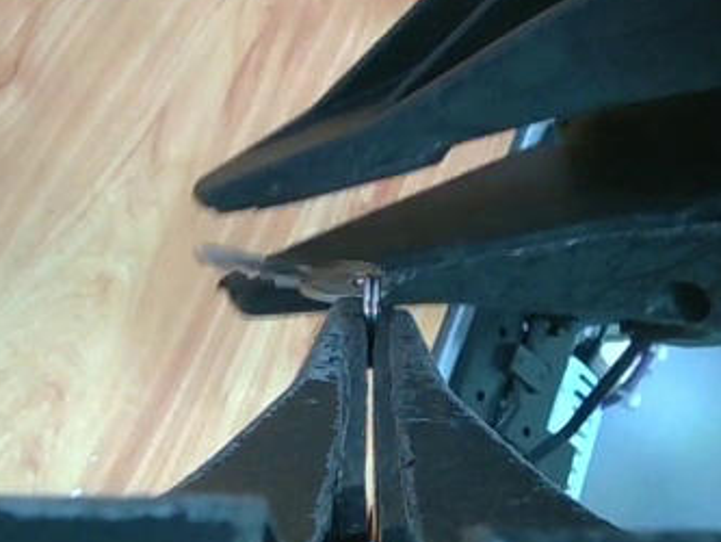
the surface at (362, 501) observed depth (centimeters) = 7.9
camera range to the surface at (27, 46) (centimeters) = 38.3
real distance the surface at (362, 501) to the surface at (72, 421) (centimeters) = 32.3
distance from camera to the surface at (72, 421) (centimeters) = 37.8
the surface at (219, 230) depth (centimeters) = 43.0
